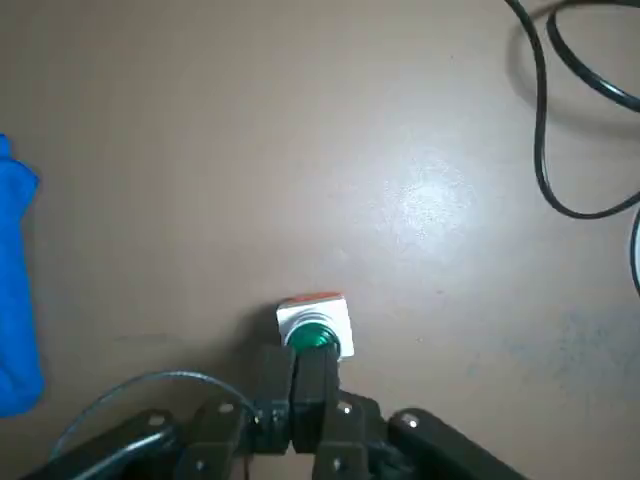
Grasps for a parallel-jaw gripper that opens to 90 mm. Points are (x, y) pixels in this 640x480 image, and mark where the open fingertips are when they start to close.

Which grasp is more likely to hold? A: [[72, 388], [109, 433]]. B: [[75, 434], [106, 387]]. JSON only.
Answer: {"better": "A", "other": "too_narrow"}

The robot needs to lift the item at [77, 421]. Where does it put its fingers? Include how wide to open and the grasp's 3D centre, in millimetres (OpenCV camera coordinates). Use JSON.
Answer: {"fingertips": [[102, 374], [125, 406]], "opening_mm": 25, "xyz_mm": [-134, 94, 246]}

